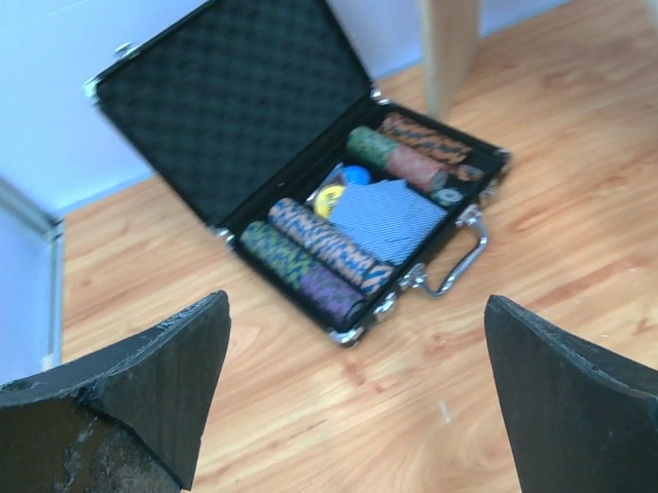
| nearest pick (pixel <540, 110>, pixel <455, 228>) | pixel <455, 228> |
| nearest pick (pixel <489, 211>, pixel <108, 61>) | pixel <489, 211> |
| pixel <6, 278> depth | 624 mm |
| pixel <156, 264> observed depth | 602 mm |
